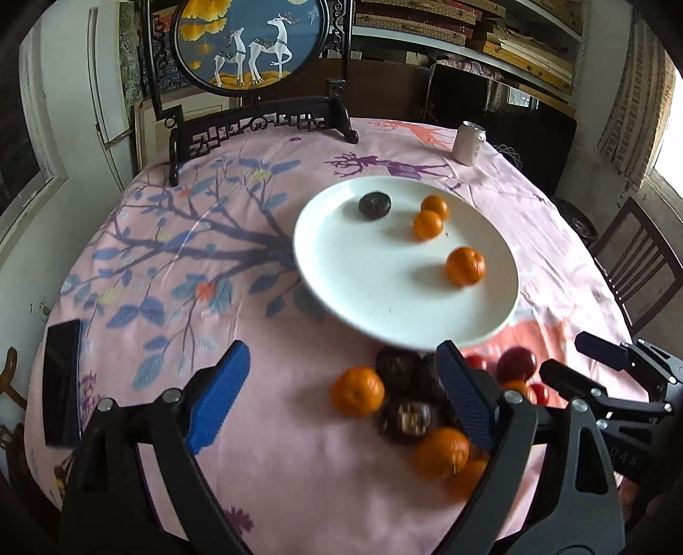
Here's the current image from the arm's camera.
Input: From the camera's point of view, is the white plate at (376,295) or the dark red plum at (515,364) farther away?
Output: That's the white plate.
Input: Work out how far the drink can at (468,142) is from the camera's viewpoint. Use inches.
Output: About 18 inches from the camera.
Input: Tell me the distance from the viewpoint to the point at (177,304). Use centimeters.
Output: Depth: 23 centimeters.
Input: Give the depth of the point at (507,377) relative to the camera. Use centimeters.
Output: That's 18 centimeters.
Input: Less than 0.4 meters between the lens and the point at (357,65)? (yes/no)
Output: No.
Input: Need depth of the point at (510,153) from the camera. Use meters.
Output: That's 1.06 meters.
